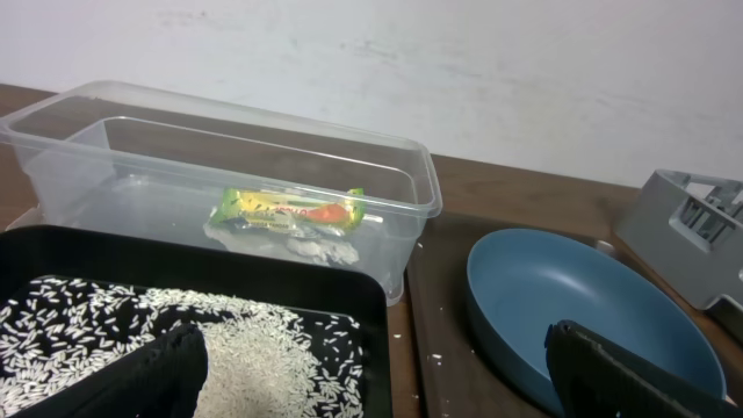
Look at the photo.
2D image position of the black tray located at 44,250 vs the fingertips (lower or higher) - higher
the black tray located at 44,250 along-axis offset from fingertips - 6 in
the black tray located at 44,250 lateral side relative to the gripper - left
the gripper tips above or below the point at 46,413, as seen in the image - above
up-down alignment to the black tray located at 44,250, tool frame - down 3 in
